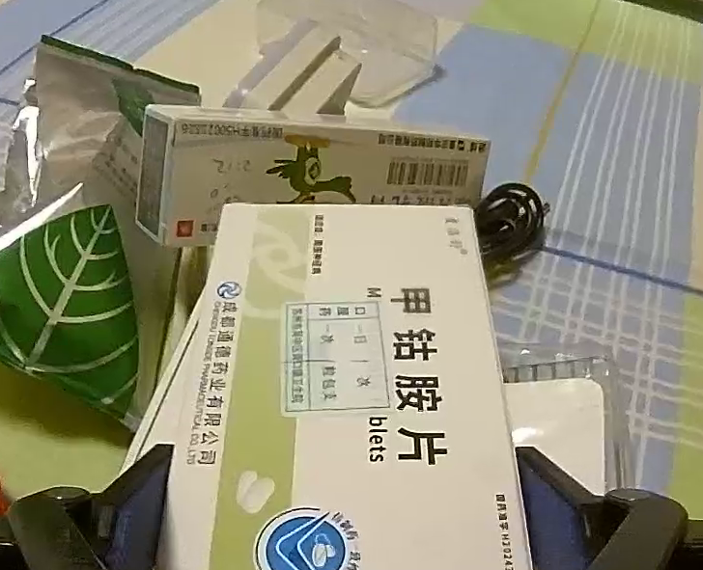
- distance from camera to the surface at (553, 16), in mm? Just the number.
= 419
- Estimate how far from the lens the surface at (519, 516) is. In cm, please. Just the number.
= 11.4
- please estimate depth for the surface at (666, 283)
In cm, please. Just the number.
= 26.2
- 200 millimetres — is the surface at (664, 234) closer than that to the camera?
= no
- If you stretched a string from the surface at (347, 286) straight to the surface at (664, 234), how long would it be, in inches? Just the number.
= 7.2
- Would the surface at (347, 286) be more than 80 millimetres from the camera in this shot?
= yes
